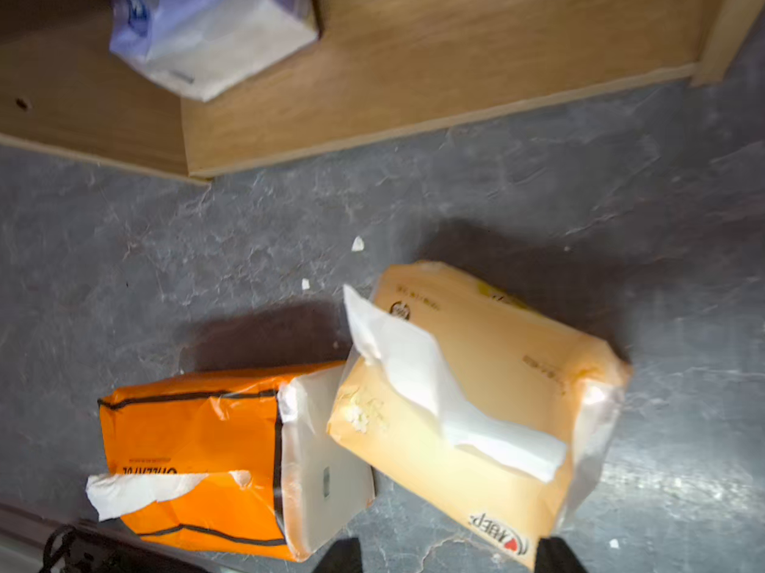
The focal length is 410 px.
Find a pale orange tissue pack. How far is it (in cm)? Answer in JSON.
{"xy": [516, 396], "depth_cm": 16.9}
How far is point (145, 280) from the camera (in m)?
0.339
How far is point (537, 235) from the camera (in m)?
0.216
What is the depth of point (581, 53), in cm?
18.2
